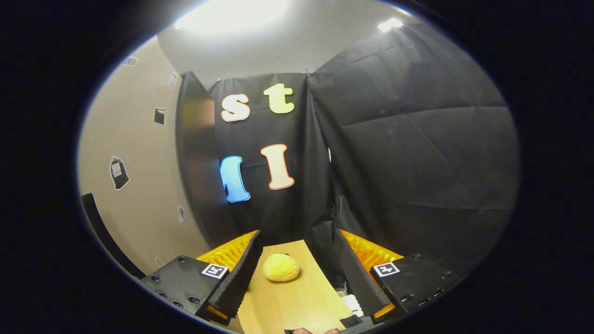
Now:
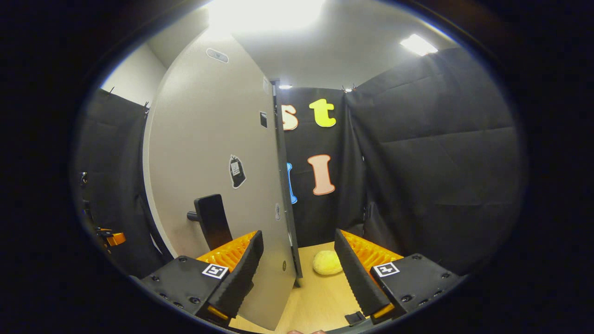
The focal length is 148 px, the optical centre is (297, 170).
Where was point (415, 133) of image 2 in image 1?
[382, 111]
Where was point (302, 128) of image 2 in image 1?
[255, 117]
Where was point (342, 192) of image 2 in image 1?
[305, 185]
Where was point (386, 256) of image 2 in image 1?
on the gripper
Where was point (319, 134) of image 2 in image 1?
[275, 122]
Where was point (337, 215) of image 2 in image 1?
[301, 212]
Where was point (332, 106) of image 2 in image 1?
[290, 91]
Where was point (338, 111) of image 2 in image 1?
[297, 95]
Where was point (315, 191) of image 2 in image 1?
[271, 185]
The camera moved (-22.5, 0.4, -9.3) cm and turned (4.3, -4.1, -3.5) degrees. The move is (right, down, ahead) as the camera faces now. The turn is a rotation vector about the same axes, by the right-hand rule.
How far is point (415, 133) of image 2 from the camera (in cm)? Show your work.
In image 1: (382, 111)
Lens distortion: too large to triangulate
Depth by eye ~ 59.1 cm
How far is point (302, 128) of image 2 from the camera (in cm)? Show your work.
In image 1: (255, 117)
Lens distortion: too large to triangulate
Depth by eye ~ 99.9 cm
